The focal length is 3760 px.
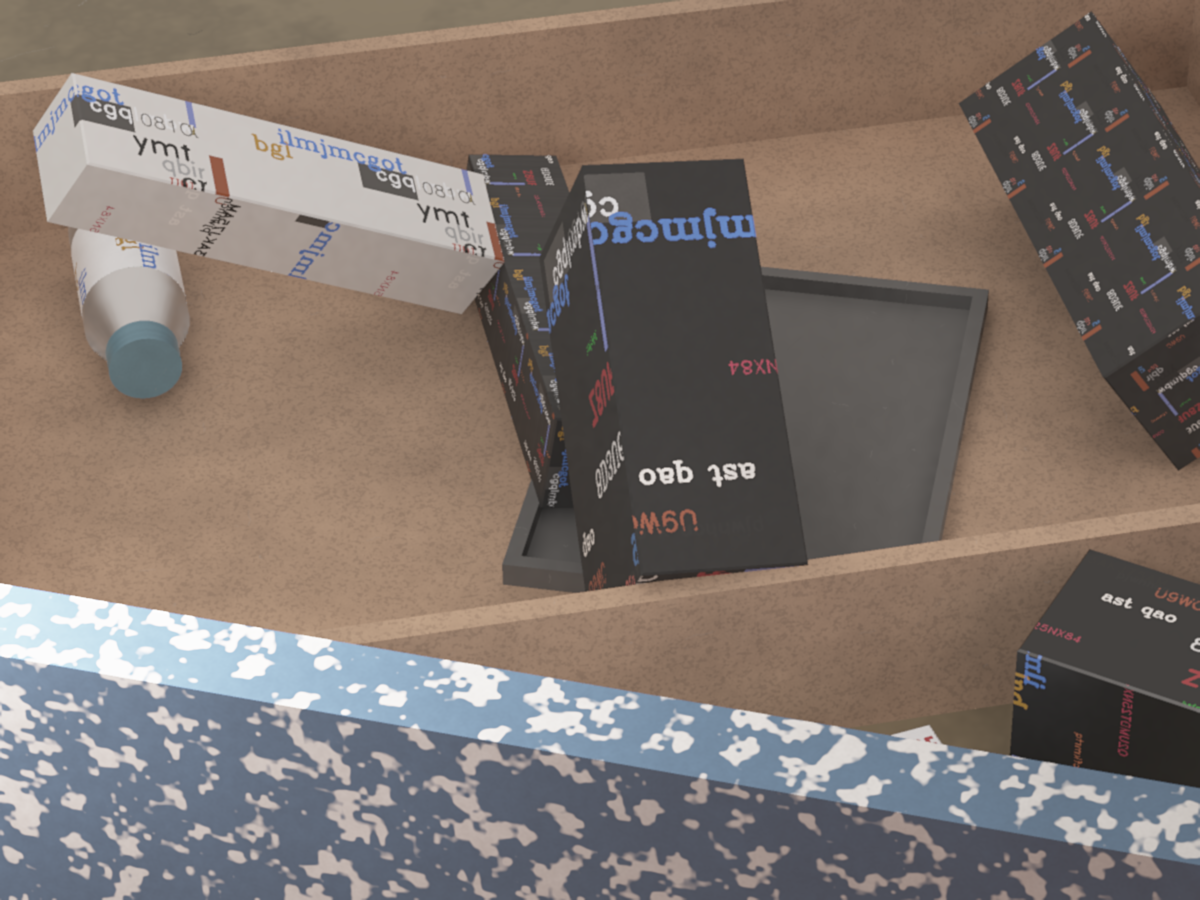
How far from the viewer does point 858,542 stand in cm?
147.2

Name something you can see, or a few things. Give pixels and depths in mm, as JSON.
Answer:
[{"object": "bottle", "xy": [131, 309], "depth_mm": 1542}]

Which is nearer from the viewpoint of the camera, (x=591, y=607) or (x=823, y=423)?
(x=591, y=607)

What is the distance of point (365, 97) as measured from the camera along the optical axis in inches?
64.89

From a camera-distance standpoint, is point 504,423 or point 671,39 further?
point 671,39

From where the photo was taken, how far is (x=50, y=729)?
0.73m

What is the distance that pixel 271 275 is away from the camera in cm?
162.6

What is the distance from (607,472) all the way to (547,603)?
65mm

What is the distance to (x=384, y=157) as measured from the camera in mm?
1538

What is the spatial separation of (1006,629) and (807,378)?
20.9 cm

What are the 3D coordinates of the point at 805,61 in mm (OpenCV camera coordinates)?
(92, -174, 1684)

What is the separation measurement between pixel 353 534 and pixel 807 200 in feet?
0.98

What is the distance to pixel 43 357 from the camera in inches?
62.26

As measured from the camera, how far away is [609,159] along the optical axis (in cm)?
169.4

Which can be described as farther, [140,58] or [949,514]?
[140,58]

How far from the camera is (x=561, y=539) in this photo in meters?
1.48

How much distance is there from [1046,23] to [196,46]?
40.1 centimetres

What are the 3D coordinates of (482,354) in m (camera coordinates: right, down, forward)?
(-0.049, -0.040, 1.579)
